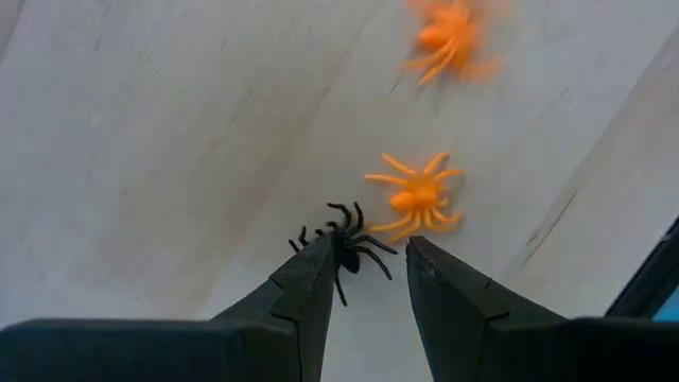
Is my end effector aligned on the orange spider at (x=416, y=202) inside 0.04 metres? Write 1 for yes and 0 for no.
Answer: 1
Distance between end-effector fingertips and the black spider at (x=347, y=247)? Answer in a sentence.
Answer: Measured at the fingertips, my distance to the black spider at (x=347, y=247) is 1.0 centimetres.
